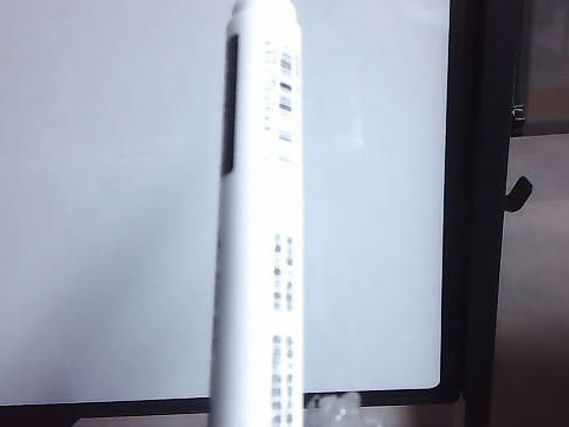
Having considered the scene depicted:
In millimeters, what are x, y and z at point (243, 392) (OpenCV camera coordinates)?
(-6, 26, 78)

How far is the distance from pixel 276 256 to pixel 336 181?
11.47 inches

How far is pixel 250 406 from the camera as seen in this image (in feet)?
0.254

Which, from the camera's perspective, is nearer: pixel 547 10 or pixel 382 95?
pixel 382 95

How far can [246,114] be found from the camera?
88 mm

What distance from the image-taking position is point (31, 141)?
379mm

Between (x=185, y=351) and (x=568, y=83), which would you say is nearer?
(x=185, y=351)

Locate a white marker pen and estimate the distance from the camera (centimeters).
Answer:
(259, 240), 8.3 centimeters

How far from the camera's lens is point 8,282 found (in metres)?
0.430

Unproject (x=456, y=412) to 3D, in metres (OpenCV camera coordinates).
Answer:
(0.143, 0.166, 0.440)

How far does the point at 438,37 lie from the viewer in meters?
0.328

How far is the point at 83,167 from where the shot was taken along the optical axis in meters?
0.384

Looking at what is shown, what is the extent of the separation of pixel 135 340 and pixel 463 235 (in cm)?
27.1

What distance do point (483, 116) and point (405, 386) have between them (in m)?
0.233

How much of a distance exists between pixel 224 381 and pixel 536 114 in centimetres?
316.3

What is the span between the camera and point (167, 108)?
0.361 meters

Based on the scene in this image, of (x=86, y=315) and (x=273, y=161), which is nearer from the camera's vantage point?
(x=273, y=161)

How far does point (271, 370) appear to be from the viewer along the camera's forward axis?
8.0 centimetres
